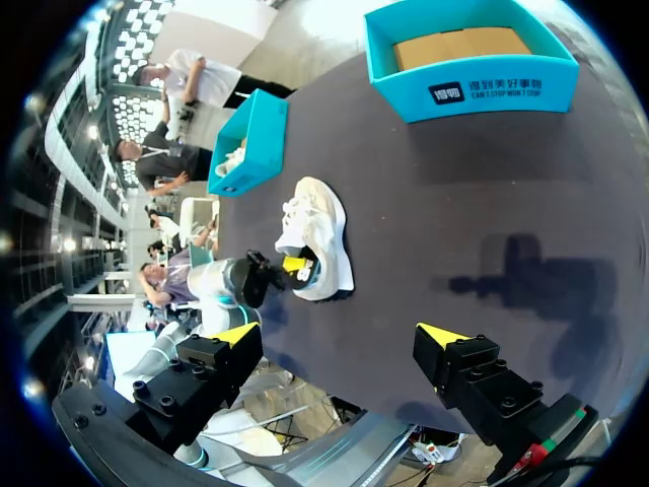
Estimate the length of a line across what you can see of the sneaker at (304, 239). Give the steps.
True size: about 13.6 cm
Edges: (276, 243), (342, 235)
Size in the image = sqrt((342 - 276)^2 + (243 - 235)^2) = 66 px
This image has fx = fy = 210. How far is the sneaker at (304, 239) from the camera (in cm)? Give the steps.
Distance from the camera = focal length * true size / size in the image = 210 * 13.6 / 66 = 43.3 cm
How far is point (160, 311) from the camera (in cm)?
304.3
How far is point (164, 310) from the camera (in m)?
3.107
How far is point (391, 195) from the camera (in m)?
0.398
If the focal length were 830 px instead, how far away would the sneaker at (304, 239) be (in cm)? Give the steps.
Distance from the camera = focal length * true size / size in the image = 830 * 13.6 / 66 = 171.0 cm
